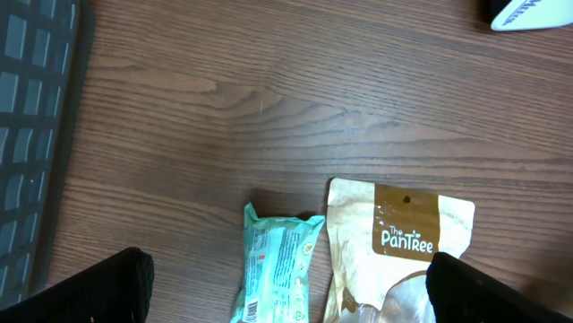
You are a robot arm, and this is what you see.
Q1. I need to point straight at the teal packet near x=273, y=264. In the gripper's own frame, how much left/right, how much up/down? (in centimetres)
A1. 1.3 left, 13.4 down

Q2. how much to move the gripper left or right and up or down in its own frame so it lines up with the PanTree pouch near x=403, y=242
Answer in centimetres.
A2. 10.9 right, 11.5 down

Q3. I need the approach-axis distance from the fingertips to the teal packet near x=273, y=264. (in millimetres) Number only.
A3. 133

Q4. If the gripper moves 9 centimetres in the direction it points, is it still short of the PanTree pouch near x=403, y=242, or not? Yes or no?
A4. yes

